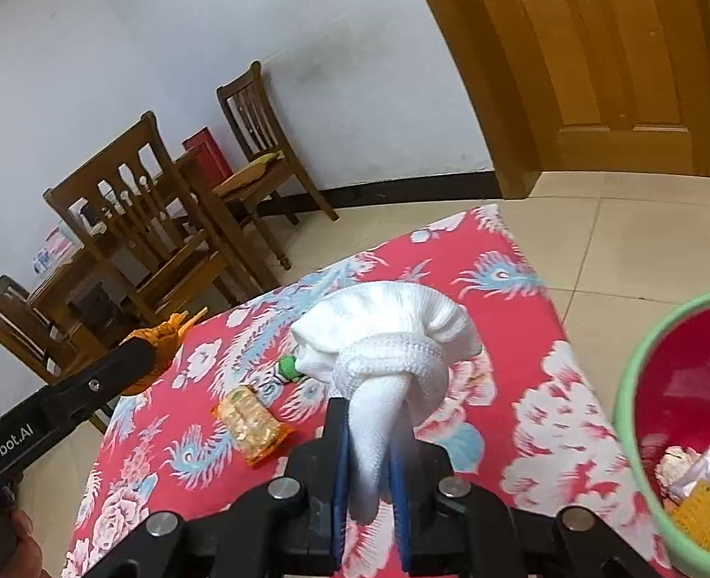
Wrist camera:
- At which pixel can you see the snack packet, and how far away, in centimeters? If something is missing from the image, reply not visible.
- x=254, y=427, 32.2 cm
